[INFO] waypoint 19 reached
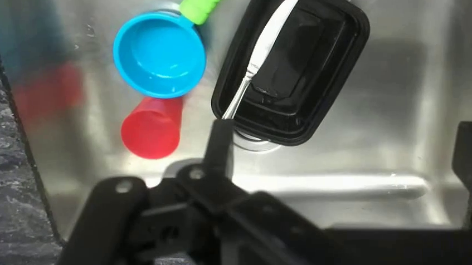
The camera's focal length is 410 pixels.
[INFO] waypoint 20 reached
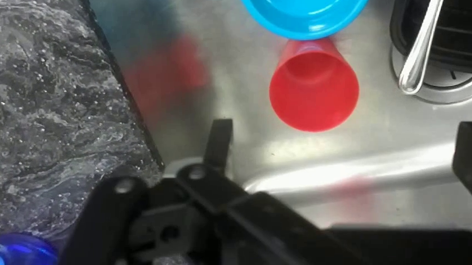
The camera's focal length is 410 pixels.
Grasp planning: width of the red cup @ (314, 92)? 78 mm
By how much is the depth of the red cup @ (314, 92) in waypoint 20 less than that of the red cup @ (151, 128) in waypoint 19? 152 mm
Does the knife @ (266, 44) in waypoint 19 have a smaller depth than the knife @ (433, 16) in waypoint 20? no
